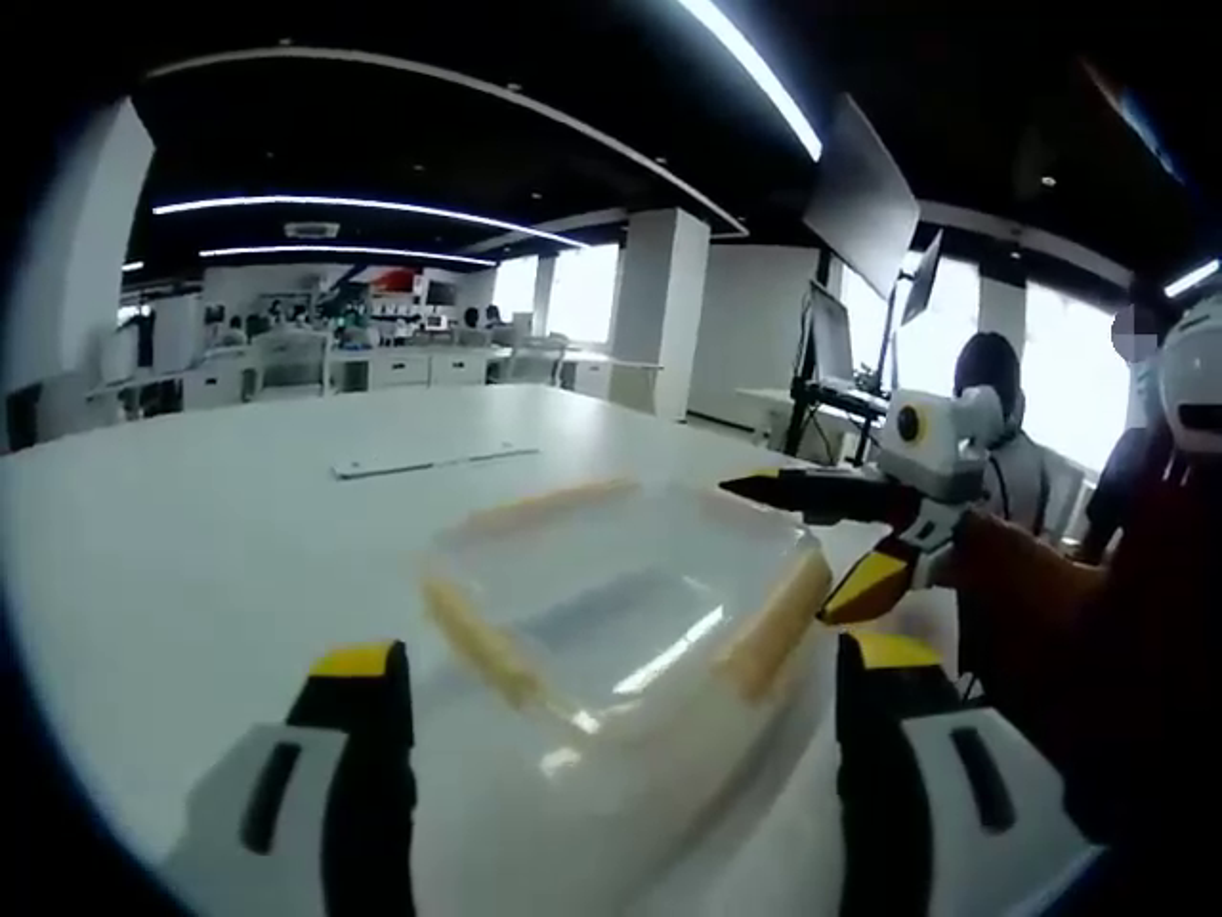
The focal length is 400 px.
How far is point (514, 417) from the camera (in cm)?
79.1
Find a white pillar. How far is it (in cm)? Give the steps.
Pixel: (655, 325)
Edges: (616, 307), (700, 318)
Size in the image = sqrt((700 - 616)**2 + (318 - 307)**2) = 85 px
Physical size ~ 105.9 cm
Distance from the camera = focal length * physical size / size in the image = 400 * 105.9 / 85 = 498.4 cm
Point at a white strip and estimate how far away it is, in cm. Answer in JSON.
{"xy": [592, 132], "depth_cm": 253.4}
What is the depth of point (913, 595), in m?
0.301
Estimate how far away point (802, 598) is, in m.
0.163
